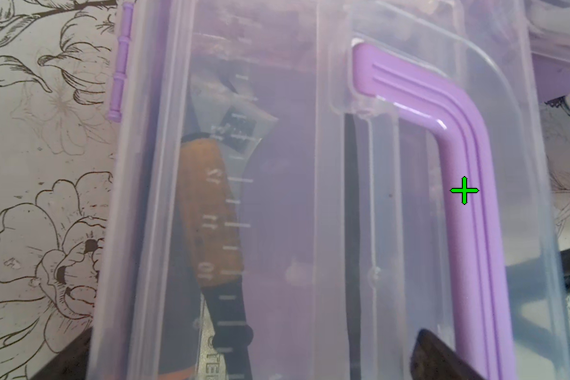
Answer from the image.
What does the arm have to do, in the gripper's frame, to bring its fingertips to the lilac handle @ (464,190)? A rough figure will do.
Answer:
Right: 6 cm, up: 3 cm and forward: 3 cm.
